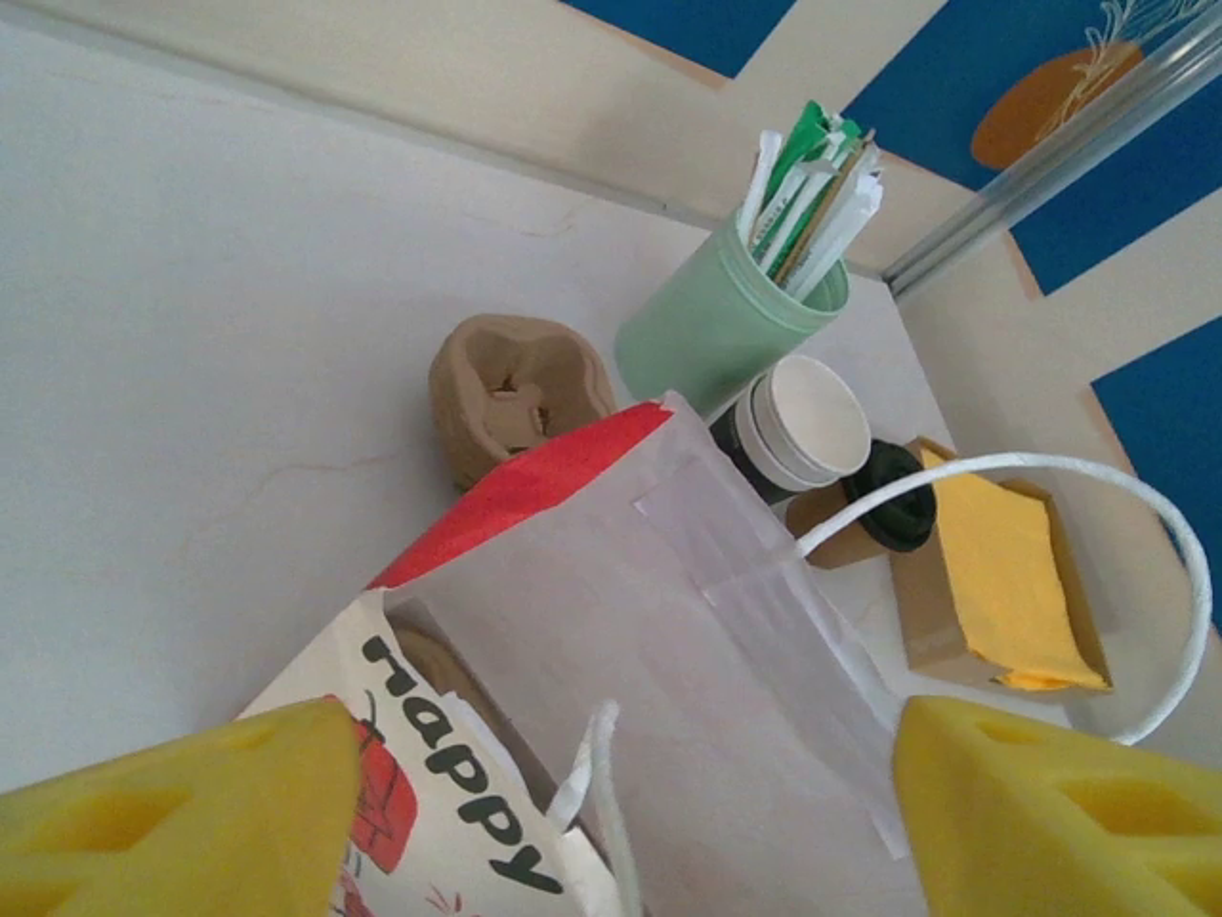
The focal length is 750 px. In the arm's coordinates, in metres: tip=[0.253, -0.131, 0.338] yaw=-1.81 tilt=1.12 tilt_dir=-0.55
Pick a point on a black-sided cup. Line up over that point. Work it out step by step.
Black-sided cup: pixel (812, 409)
Where the gripper would land: (229, 885)
Offset right in the image ≈ 0.263 m
Offset up in the image ≈ 0.272 m
Image right, in the arm's axes = (cos(yaw), sin(yaw)) = (cos(-1.81), sin(-1.81)) = (-0.237, -0.972)
Image up, in the arm's axes = (-sin(yaw), cos(yaw)) = (0.972, -0.237)
Move = offset right × image right + offset up × image up = 0.263 × (-0.237, -0.972) + 0.272 × (0.972, -0.237) = (0.202, -0.320) m
Target = tip + move = (0.253, -0.131) + (0.202, -0.320) = (0.455, -0.451) m
Distance to move = √(0.202² + (-0.320)²) = 0.378 m
Lined up before the move (within 0.02 m)? 0.378 ≥ 0.02, so no
